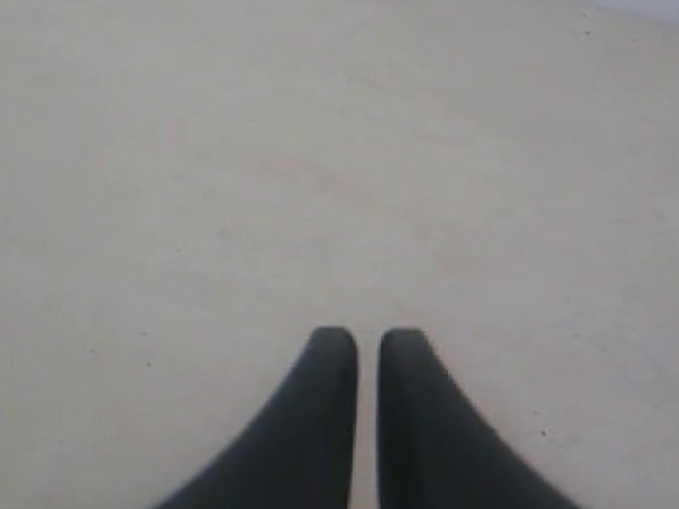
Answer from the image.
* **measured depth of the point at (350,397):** 9.4 cm
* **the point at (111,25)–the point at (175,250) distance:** 19.2 cm
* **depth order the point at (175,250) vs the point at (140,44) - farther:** The point at (140,44)
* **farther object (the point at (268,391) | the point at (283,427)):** The point at (268,391)
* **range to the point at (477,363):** 35.2 cm
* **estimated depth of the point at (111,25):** 49.8 cm
